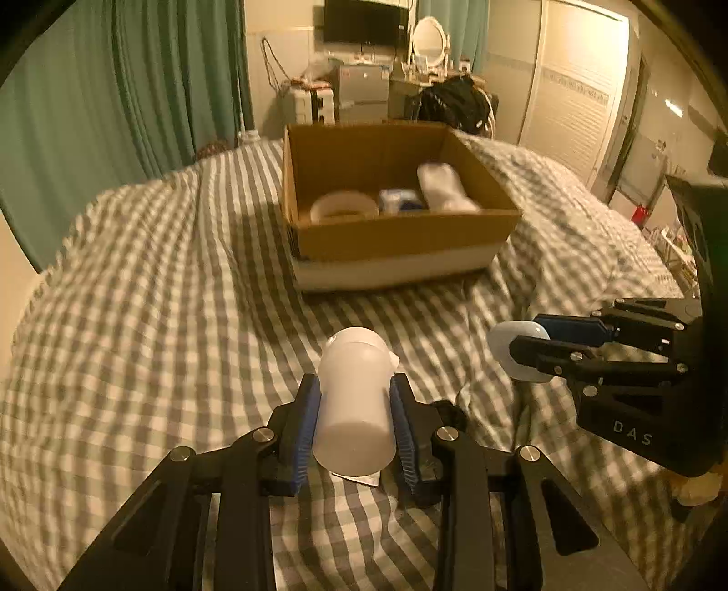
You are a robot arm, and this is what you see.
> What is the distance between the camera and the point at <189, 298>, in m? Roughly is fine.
Estimated at 0.22 metres.
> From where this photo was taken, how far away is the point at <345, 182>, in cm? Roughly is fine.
The camera is 36 centimetres from the point at <345, 182>.
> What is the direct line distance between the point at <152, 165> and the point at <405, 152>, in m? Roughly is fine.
I'd say 2.09 metres.
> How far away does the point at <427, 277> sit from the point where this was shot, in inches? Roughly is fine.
Depth: 11 inches.
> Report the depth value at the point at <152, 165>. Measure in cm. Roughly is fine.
It's roughly 145 centimetres from the lens.
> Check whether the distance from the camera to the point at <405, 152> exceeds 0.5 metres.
no
